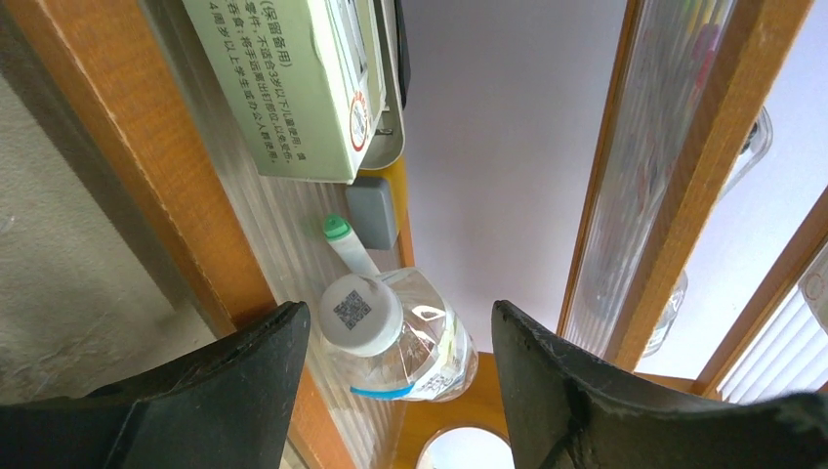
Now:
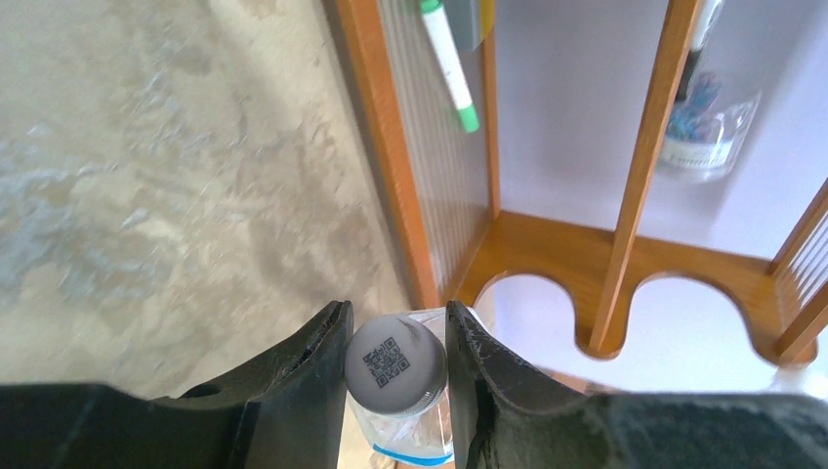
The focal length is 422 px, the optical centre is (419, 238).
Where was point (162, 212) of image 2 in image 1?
out of view
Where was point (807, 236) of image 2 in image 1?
[727, 371]
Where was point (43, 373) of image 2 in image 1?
out of view
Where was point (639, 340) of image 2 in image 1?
hidden
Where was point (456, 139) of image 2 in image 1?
hidden
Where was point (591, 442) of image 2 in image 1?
on the gripper
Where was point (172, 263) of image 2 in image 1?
out of view
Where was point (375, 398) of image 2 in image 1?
moved
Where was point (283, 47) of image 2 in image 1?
hidden
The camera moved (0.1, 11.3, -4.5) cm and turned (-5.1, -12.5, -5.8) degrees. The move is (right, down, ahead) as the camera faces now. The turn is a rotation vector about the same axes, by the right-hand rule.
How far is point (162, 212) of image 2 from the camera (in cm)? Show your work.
In image 1: out of view, so can't triangulate
Estimated depth ≈ 15.1 cm
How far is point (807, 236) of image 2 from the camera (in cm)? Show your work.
In image 1: (727, 371)
Lens distortion: small
Corrected for the turn = (727, 371) rotated by (5.1, 12.5, 5.8) degrees = (866, 395)
Shift in y = 395 - 236 = 159 px
Pixels from centre = 395 - 238 = 157 px
Depth = (focal length · move down - pixels from centre · move ahead) / shift = (422 · 11.3 - 157 · (-4.5)) / 159 = (4768.6 - (-706.5)) / 159 = 5475.1 / 159 = 34.4 cm
